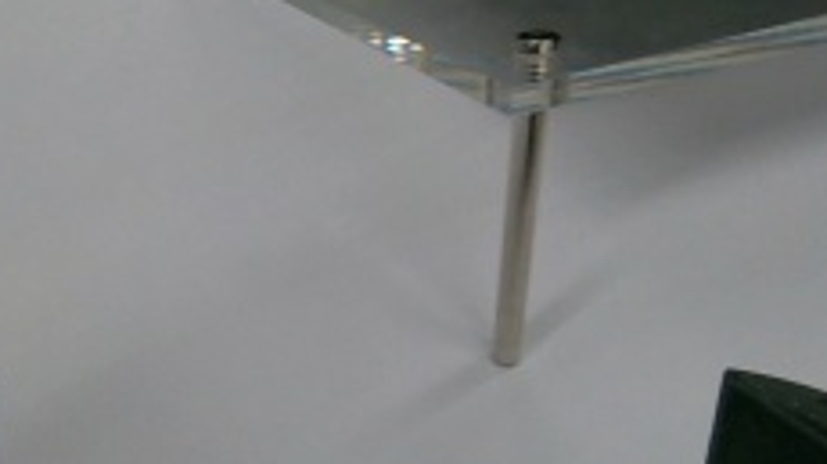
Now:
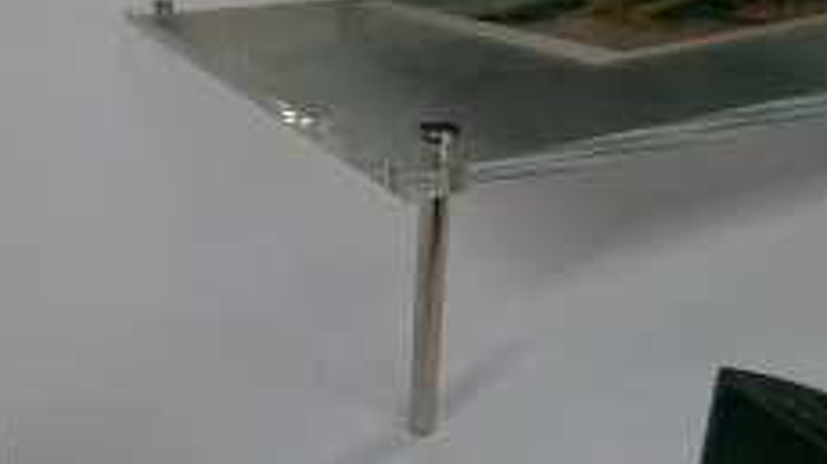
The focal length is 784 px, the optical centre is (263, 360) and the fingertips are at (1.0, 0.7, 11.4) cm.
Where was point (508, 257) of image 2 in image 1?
[594, 181]
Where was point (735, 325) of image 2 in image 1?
out of view
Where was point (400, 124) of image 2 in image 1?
[491, 36]
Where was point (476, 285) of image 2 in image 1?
[563, 211]
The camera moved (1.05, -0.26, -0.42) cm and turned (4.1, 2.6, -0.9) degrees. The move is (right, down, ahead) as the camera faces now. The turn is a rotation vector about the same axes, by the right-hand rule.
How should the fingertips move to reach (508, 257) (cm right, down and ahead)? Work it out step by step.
In image 1: (594, 181)
Lens distortion: small
Without the rotation = (594, 181) rotated by (-4.1, -2.6, 0.9) degrees = (551, 247)
Disparity in x = 551 − 508 = 43 px
Pixels from centre = 551 − 263 = 288 px
Depth = (focal length × move right − pixels from centre × move ahead) / disparity = (784 × 1.05 − 288 × (-0.42)) / 43 = (823.2 − (-120.96)) / 43 = 944.16 / 43 = 22.0 cm
Right of the camera = (x − centre x) × depth / focal length = (508 − 263) × 22.0 / 784 = 6.9 cm
Down from the camera = (y − centre y) × depth / focal length = (257 − 360) × 22.0 / 784 = -2.9 cm
Offset = (right, down, depth) − fingertips = (6.9, -2.9, 22.0) − (1.0, 0.7, 11.4) = (5.9, -3.6, 10.6) cm
Would closing now pinch that exact spot? no
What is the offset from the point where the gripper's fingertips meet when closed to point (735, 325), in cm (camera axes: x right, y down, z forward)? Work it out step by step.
In image 1: out of view, so can't triangulate
Estimated depth ≈ 20.6 cm
Right of the camera = (x − centre x) × depth / focal length = (735 − 263) × 20.6 / 784 = 12.4 cm
Down from the camera = (y − centre y) × depth / focal length = (325 − 360) × 20.6 / 784 = -0.9 cm
Offset = (right, down, depth) − fingertips = (12.4, -0.9, 20.6) − (1.0, 0.7, 11.4) = (11.4, -1.6, 9.2) cm
Would closing now pinch that exact spot? no
